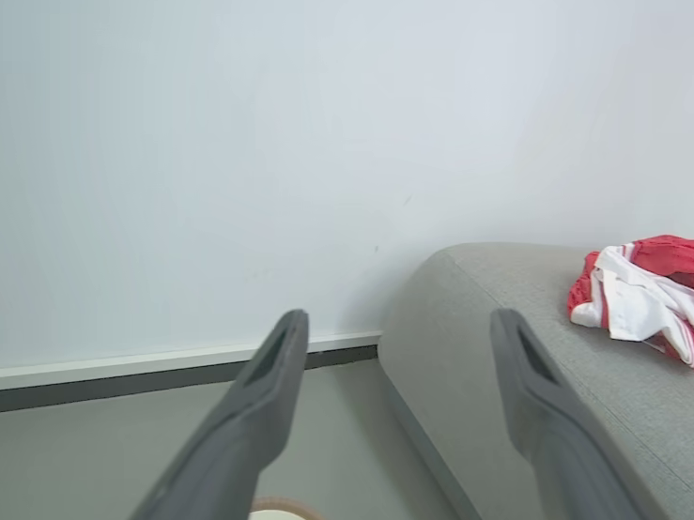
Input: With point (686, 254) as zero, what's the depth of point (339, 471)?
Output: about 16.2 centimeters
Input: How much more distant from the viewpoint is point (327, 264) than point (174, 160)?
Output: about 19.1 centimeters
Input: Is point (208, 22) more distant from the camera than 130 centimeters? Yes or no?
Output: no
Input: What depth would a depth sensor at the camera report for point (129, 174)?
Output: about 58.2 centimeters
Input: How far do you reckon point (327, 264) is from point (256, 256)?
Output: about 12.6 centimeters
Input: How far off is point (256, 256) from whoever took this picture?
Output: about 71.9 centimeters
